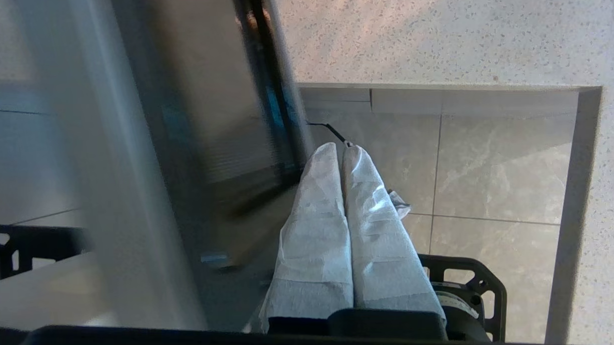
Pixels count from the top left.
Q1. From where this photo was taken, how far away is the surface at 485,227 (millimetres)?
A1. 1096

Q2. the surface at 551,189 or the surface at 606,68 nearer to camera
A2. surface at 606,68

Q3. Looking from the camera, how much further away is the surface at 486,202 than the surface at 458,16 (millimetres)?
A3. 759

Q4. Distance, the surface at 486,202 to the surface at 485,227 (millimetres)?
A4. 89

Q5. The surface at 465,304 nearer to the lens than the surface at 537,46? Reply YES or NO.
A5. NO.

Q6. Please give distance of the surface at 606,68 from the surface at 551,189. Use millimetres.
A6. 897

